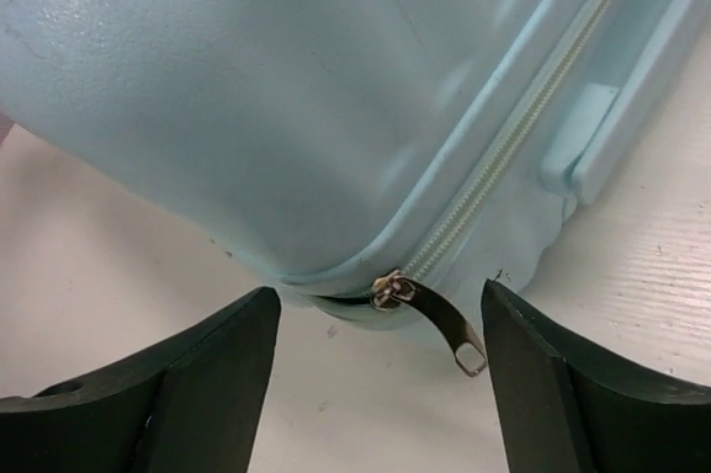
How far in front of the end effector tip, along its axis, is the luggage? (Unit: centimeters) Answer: 4.0 centimeters
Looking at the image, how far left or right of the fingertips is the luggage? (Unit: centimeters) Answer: right by 0.2 centimeters
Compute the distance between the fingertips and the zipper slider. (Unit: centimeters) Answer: 0.7 centimeters
